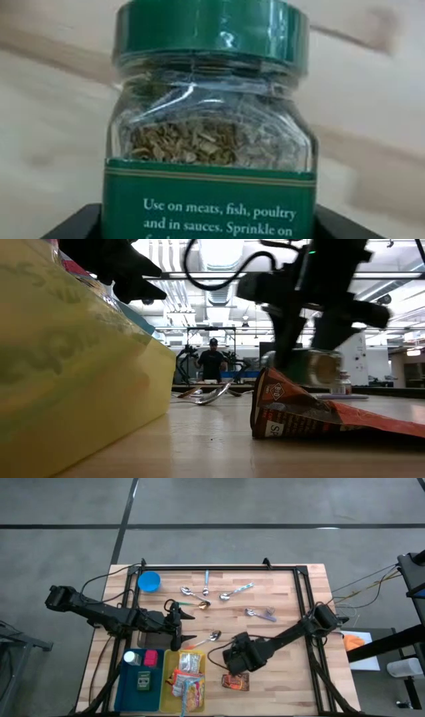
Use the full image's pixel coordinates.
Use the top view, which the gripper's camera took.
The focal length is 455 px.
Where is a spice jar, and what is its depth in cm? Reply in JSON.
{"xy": [207, 200], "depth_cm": 8.3}
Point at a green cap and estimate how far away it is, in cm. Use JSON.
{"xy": [207, 29], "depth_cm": 8.4}
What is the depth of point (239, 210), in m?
0.083
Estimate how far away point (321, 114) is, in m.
0.160
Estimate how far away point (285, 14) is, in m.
0.088
